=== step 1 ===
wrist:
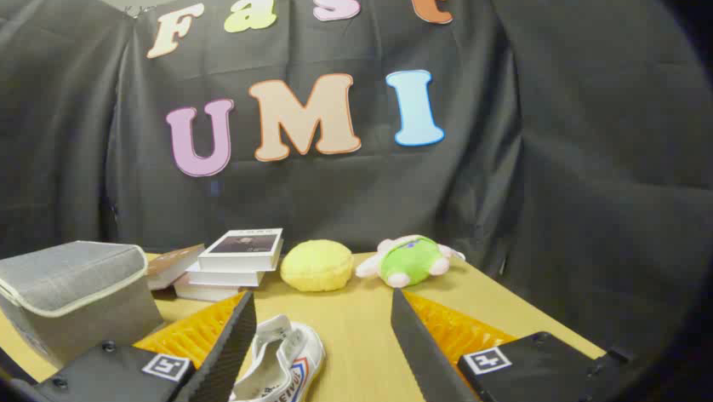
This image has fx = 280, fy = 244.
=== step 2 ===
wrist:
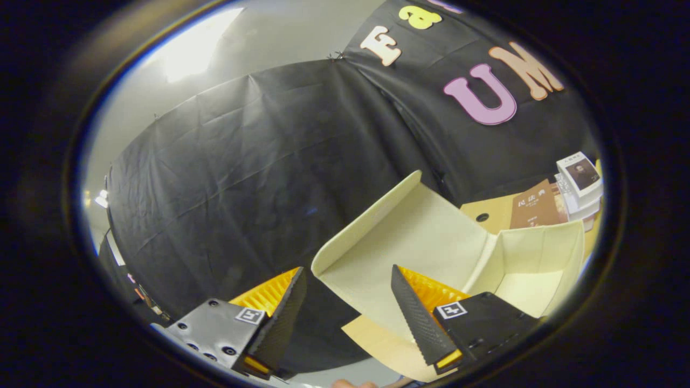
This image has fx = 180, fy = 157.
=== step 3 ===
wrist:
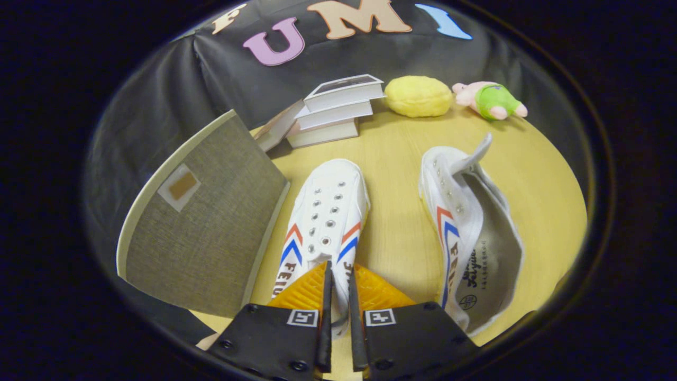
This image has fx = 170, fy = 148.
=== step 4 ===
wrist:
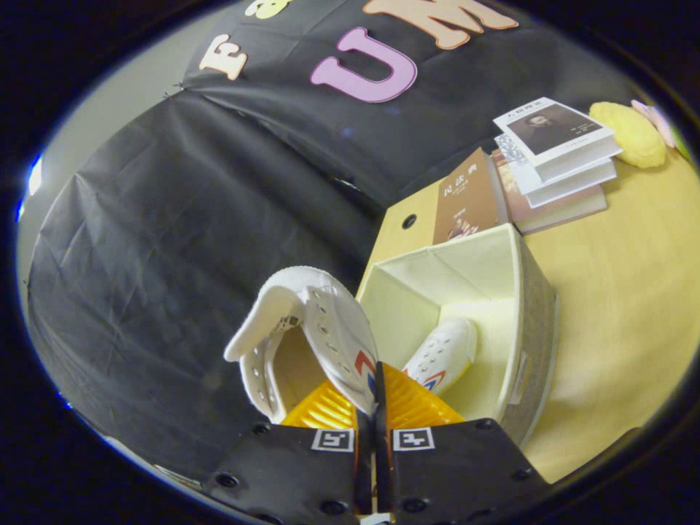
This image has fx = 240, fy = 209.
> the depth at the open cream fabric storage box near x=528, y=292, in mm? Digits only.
137
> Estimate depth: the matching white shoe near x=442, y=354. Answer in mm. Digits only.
259
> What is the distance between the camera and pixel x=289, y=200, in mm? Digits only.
883
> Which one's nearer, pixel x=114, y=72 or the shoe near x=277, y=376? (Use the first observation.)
shoe near x=277, y=376
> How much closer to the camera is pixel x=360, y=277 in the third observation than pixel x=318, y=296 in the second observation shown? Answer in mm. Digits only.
468
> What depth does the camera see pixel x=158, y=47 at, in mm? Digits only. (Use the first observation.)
948
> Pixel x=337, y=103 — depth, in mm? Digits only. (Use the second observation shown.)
843
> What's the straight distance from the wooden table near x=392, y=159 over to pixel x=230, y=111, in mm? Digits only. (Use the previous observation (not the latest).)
260
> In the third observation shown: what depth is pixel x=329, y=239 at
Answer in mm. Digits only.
147
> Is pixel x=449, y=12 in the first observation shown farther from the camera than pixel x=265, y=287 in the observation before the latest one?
Yep.
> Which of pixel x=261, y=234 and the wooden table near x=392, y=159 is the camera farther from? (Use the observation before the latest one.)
wooden table near x=392, y=159
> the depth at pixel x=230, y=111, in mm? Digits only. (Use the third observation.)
171
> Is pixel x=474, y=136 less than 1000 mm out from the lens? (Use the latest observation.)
Yep.
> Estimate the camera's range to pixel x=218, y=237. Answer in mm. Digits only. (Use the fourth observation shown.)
736
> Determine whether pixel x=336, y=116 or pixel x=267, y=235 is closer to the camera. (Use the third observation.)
pixel x=267, y=235
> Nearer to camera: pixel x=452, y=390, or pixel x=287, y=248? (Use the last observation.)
pixel x=452, y=390
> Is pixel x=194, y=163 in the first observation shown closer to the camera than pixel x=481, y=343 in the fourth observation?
Nope.
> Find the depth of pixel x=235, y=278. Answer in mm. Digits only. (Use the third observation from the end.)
526
